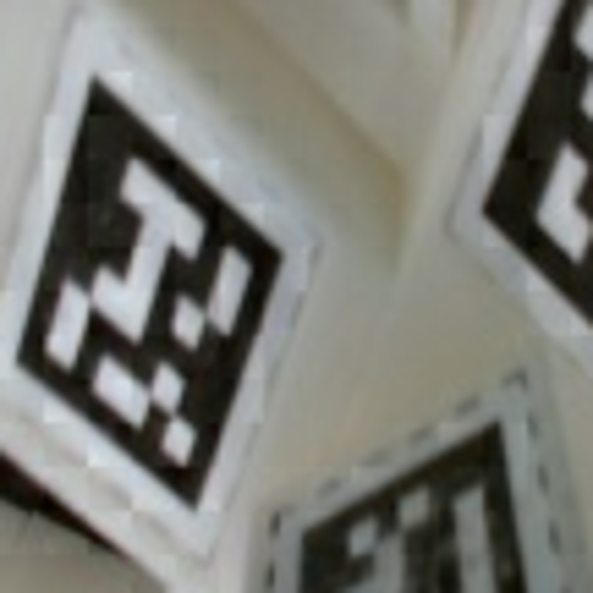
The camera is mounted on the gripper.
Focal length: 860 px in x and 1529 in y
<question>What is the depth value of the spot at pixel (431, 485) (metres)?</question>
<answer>0.078</answer>
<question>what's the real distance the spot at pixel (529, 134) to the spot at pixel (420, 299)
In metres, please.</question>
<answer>0.014</answer>
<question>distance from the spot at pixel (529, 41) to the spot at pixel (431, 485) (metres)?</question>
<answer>0.025</answer>
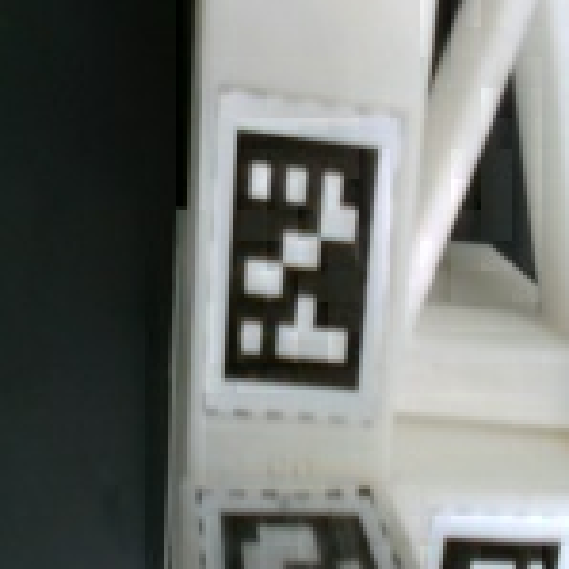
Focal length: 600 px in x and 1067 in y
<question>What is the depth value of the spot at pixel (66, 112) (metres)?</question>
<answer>0.169</answer>
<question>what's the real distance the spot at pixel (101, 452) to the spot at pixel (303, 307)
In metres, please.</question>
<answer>0.123</answer>
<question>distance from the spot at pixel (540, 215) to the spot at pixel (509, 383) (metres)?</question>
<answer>0.018</answer>
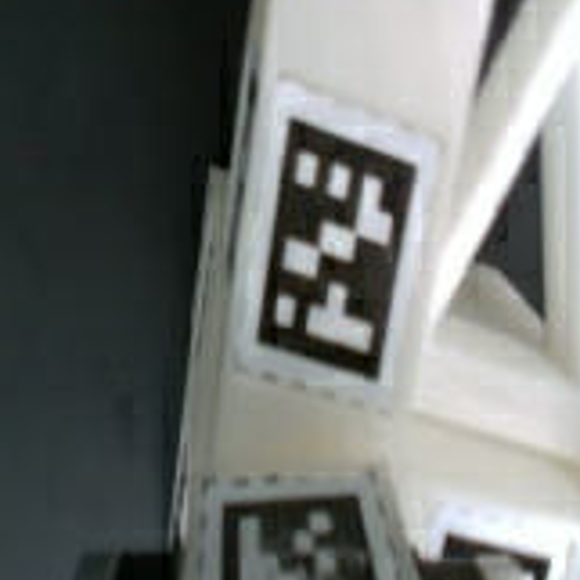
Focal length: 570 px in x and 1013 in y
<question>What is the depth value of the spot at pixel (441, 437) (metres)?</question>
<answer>0.099</answer>
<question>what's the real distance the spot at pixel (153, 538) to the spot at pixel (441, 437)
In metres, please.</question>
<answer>0.133</answer>
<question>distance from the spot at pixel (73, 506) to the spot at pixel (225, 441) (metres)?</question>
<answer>0.130</answer>
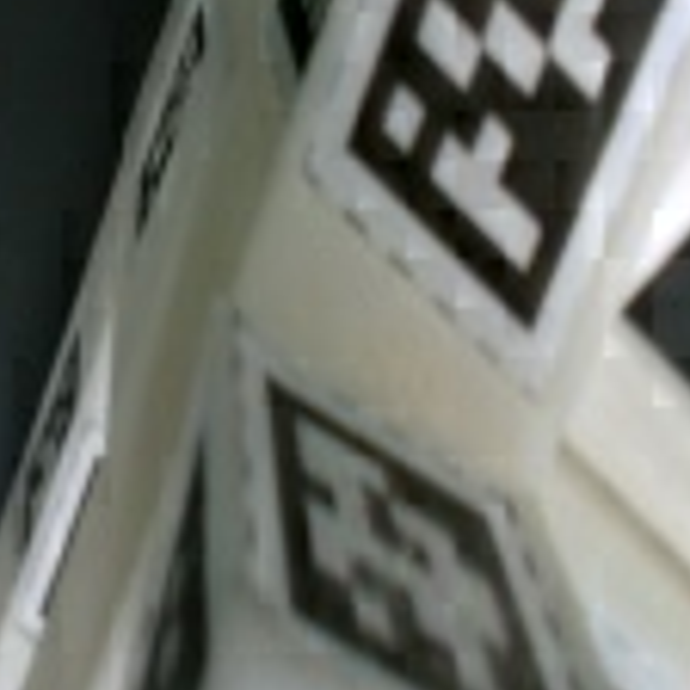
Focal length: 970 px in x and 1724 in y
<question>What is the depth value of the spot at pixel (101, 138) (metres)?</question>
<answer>0.179</answer>
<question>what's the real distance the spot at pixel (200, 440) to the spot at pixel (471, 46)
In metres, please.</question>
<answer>0.031</answer>
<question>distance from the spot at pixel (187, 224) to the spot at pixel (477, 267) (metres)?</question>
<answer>0.033</answer>
